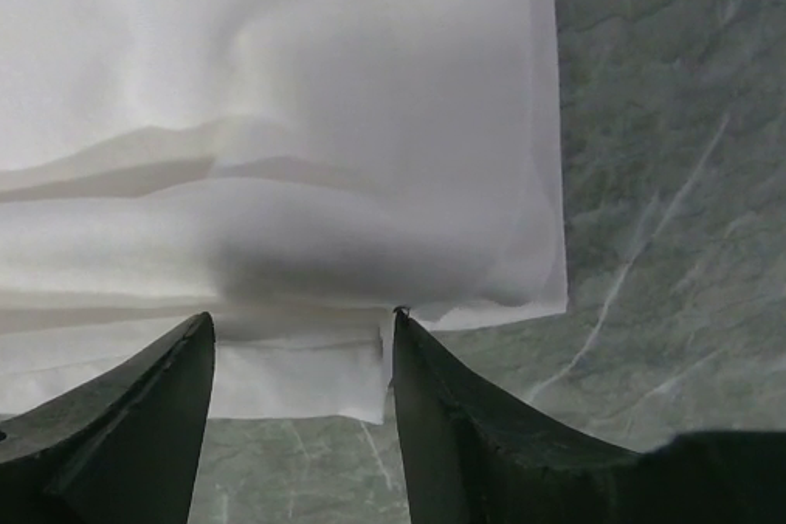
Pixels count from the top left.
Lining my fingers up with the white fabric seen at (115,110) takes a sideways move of 4 centimeters left.
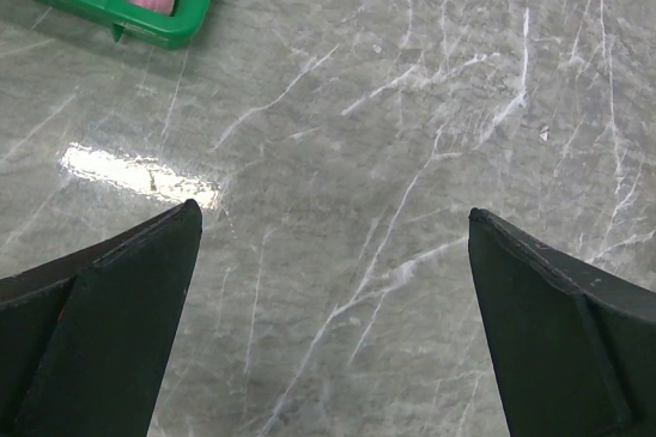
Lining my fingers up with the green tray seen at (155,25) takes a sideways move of 11 centimeters left.
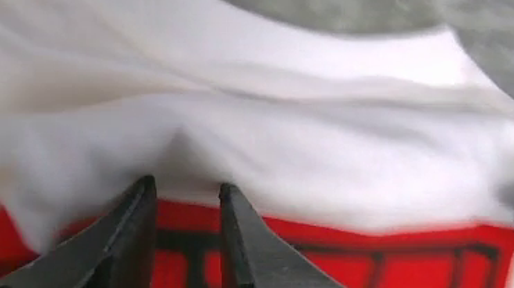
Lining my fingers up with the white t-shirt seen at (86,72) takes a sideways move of 3 centimeters left.
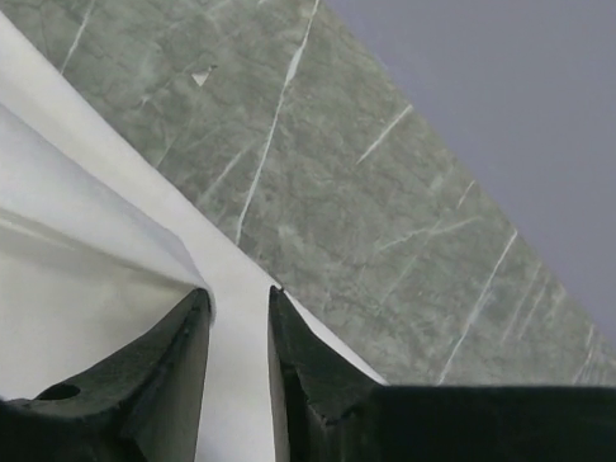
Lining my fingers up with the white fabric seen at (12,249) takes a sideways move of 8 centimeters left.
